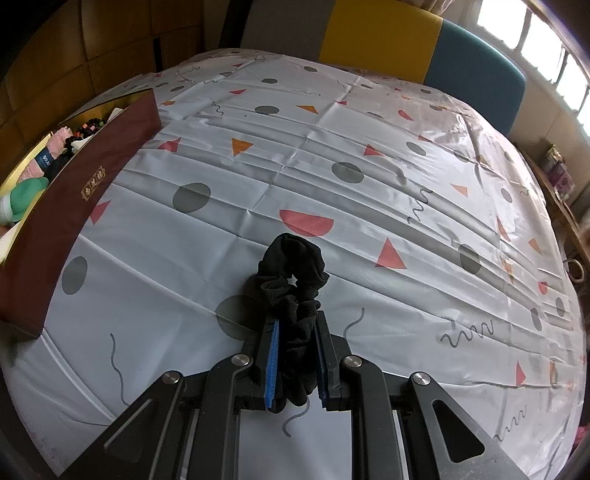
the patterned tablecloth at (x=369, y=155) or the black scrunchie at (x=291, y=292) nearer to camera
the black scrunchie
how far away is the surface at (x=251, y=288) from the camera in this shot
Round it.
about 13cm
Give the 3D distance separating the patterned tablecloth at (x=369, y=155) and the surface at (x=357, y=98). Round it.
about 22cm
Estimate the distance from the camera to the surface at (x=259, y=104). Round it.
about 25cm
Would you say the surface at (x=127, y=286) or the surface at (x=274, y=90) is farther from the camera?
the surface at (x=274, y=90)
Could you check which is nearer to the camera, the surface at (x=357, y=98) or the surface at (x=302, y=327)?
the surface at (x=302, y=327)
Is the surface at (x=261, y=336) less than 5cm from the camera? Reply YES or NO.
NO
